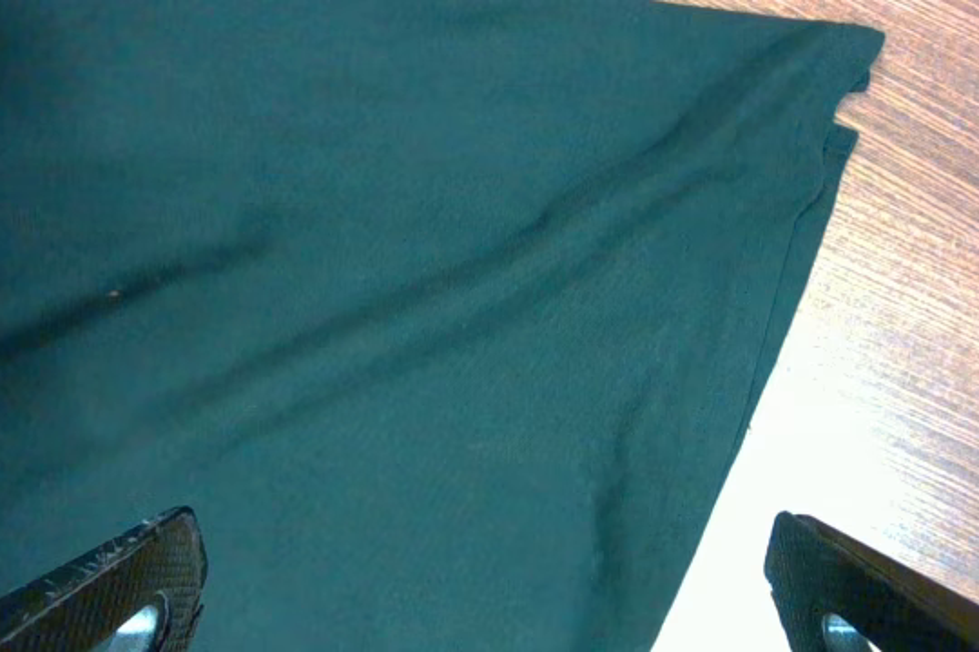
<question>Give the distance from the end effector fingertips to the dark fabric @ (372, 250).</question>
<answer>~18.4cm</answer>
